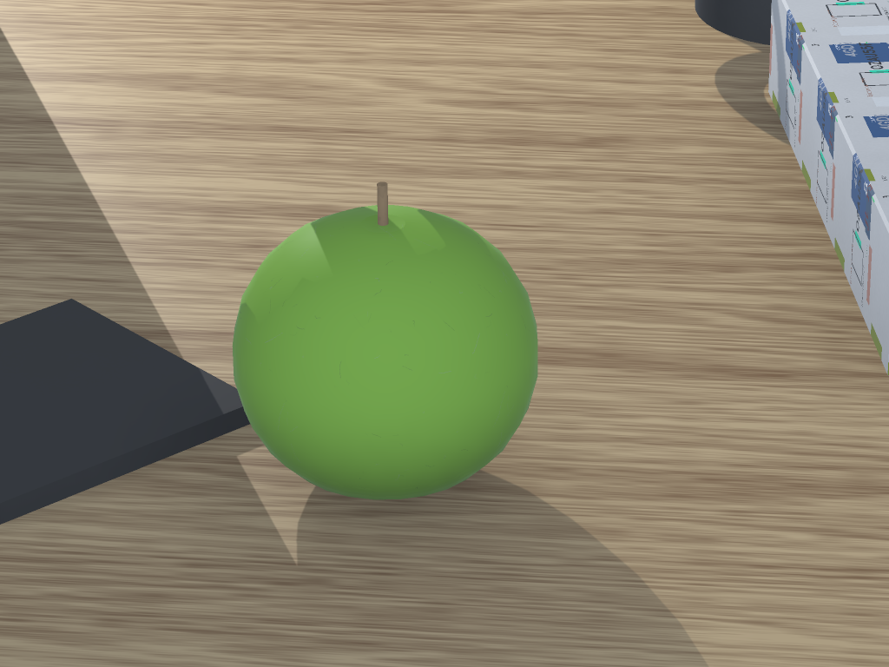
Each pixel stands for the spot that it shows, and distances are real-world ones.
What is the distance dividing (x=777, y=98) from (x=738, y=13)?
0.07 meters

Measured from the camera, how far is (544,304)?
0.91 meters

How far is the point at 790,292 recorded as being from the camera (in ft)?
2.99

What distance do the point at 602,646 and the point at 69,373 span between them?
0.18 meters

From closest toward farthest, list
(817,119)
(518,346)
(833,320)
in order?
(518,346), (833,320), (817,119)

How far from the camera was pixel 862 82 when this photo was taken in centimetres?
94.5

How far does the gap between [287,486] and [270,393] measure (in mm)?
41

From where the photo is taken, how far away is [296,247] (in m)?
0.79

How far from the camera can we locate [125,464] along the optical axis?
32.36 inches

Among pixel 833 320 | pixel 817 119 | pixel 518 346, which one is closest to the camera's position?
pixel 518 346

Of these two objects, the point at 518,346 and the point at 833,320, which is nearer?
the point at 518,346

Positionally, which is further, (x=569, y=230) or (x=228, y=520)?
(x=569, y=230)

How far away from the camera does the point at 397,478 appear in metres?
0.79

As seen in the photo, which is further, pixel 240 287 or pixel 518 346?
pixel 240 287

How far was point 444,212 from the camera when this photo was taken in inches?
37.84

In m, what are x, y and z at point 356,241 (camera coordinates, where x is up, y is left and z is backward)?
(0.021, 0.021, -0.784)

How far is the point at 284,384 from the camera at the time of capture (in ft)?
2.55

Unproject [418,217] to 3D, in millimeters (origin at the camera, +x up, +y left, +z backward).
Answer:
(27, 6, -796)

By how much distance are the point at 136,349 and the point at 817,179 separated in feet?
0.69

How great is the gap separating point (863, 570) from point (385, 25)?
0.37 m

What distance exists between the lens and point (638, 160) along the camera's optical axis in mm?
993

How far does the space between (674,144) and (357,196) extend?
101mm

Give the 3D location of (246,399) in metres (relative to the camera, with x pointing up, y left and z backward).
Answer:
(-0.016, 0.047, -0.794)
